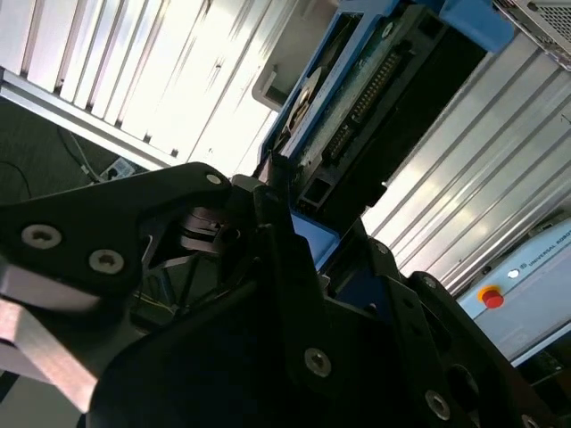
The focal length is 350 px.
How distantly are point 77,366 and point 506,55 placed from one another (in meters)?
0.52

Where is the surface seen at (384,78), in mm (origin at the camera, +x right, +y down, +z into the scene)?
(33, -44, 116)

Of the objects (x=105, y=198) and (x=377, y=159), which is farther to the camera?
(x=377, y=159)

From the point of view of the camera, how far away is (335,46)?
7.27 inches

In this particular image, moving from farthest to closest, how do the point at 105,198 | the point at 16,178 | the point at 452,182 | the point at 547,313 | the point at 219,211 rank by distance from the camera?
the point at 16,178 → the point at 547,313 → the point at 452,182 → the point at 219,211 → the point at 105,198

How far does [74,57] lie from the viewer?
42.2 centimetres

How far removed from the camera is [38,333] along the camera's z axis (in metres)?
0.07

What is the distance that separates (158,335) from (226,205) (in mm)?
54

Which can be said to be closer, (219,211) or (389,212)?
(219,211)

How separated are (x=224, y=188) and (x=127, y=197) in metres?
0.03

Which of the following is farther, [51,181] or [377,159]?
[51,181]

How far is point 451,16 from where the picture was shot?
0.10 meters

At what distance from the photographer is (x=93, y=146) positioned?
135.3 cm

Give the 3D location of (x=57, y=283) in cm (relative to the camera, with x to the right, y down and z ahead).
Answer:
(-4.1, 1.3, 6.3)

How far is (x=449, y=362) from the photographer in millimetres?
98

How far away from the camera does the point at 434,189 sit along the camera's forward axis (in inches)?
20.32

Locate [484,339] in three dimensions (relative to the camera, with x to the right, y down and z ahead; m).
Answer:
(0.060, 0.038, 0.104)

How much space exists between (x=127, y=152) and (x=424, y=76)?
45.5 centimetres

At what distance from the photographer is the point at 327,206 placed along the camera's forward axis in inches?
5.31

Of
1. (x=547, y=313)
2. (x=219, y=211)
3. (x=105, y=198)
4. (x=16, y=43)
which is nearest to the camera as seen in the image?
(x=105, y=198)

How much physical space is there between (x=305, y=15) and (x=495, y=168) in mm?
336

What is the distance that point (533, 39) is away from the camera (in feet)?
1.32

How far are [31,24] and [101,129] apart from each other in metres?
0.13
